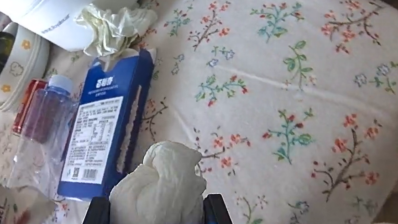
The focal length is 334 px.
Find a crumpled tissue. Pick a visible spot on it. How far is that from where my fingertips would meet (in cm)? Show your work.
Where the fingertips would meet: at (159, 205), depth ≈ 12.9 cm
Crumpled tissue: at (161, 198), depth ≈ 10.3 cm
Forward = object depth - fingertip depth = 10.3 - 12.9 = -2.6 cm
Right of the fingertips ≈ 0.0 cm
Down from the fingertips ≈ -1.0 cm
Total distance = √(forward² + right² + down²) = √((-2.6)² + 0.0² + (-1.0)²) = 2.8 cm
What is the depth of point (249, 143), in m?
0.251
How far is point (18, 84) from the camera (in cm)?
52.6
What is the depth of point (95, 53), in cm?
41.6
